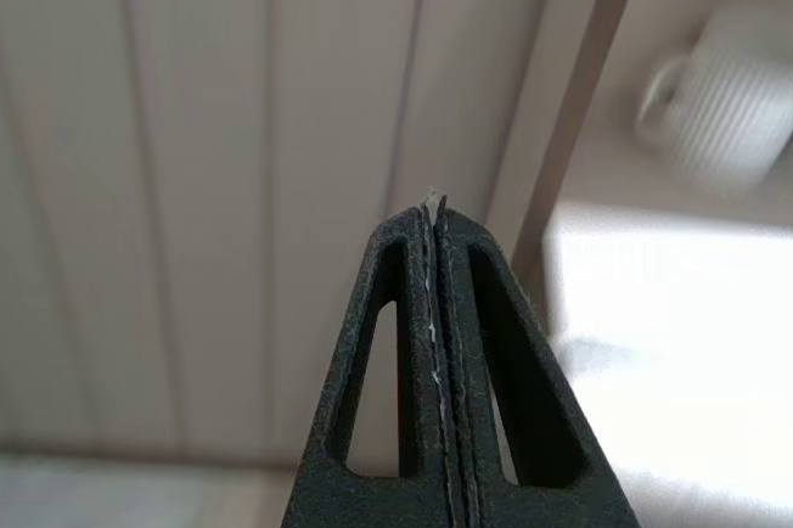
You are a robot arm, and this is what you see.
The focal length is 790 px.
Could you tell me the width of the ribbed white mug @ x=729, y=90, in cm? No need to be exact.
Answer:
11
